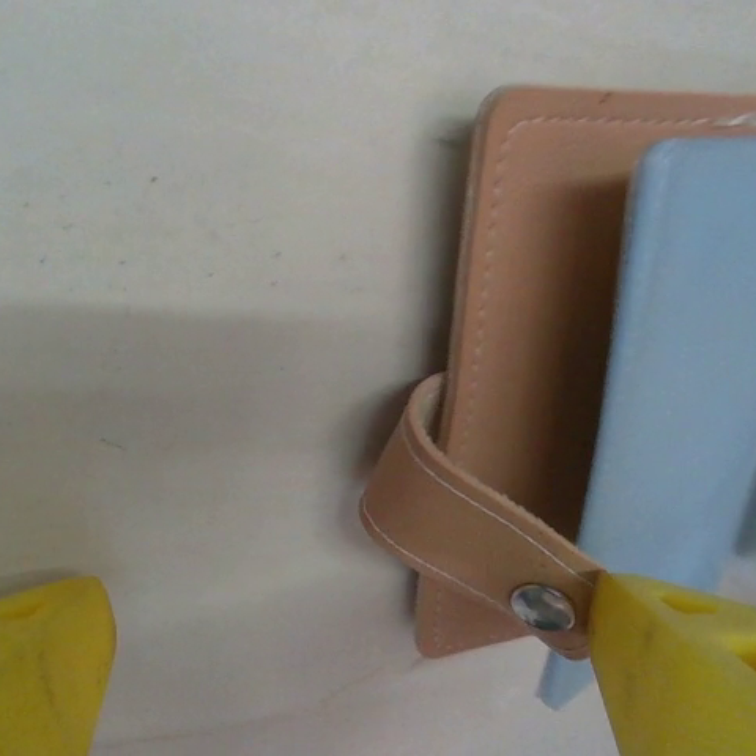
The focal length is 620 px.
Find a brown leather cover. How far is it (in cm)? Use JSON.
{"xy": [556, 153], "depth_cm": 9.2}
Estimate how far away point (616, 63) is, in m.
0.094
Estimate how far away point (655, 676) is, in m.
0.076
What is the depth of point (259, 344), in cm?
9.3
